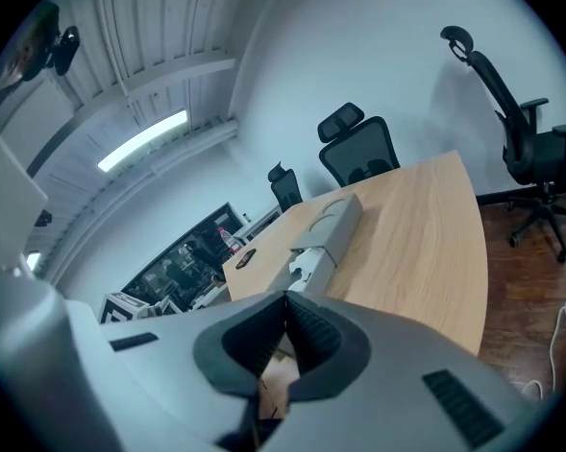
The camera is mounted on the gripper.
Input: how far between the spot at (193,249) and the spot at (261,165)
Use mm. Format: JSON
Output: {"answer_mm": 1852}
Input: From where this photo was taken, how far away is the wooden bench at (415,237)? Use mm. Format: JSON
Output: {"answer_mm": 212}
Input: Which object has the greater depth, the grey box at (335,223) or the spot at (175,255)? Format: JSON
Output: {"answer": "spot at (175,255)"}
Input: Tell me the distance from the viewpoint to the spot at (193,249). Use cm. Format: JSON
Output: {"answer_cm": 194.7}
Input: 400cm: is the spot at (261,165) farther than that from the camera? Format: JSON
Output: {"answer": false}
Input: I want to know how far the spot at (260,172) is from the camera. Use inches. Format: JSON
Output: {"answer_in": 106.3}
